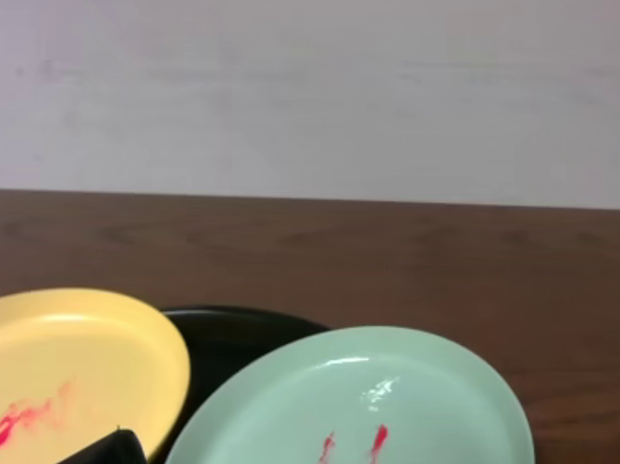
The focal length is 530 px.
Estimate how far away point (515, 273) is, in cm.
48.5
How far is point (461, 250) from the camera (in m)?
0.520
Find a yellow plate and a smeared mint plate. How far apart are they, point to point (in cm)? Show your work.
Yellow plate: at (21, 386), depth ≈ 31.4 cm
Smeared mint plate: at (361, 453), depth ≈ 27.8 cm
Gap across the image ≈ 20.8 cm
Depth gap = 31.4 − 27.8 = 3.6 cm
Total distance = √(gap across the image² + depth gap²) = √(20.8² + 3.6²) = 21.1 cm
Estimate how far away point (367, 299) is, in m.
0.443
